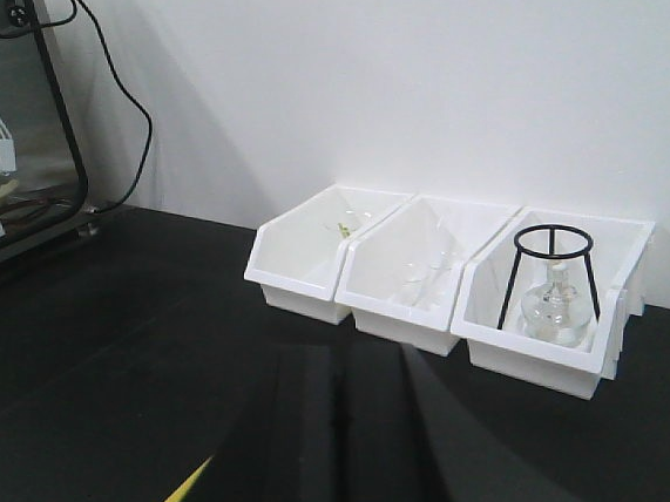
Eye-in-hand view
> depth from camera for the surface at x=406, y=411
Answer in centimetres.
9.5 centimetres
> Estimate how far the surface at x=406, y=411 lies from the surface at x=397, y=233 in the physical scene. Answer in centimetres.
71.3 centimetres
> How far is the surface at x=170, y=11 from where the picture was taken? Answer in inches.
39.5 inches
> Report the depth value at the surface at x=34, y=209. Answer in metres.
1.105 metres
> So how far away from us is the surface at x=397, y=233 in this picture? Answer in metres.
0.803 metres
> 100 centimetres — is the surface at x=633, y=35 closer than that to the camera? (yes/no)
yes
